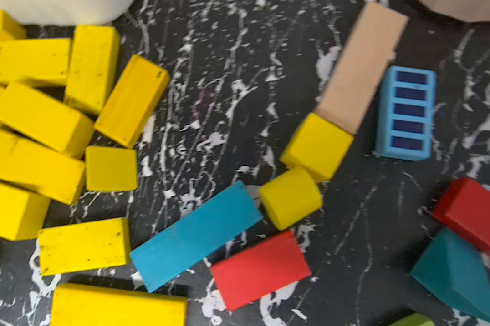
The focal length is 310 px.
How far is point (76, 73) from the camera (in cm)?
22.7
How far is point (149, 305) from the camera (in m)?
0.202
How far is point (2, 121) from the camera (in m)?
0.214
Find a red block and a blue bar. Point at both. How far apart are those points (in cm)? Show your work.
Red block: at (481, 218), depth ~ 19.5 cm
Blue bar: at (190, 240), depth ~ 20.6 cm
Difference in the image plane ~ 18.7 cm
Depth difference = 20.6 - 19.5 = 1.1 cm
Total distance = sqrt(difference in the image plane**2 + depth difference**2) = sqrt(18.7**2 + 1.1**2) = 18.7 cm
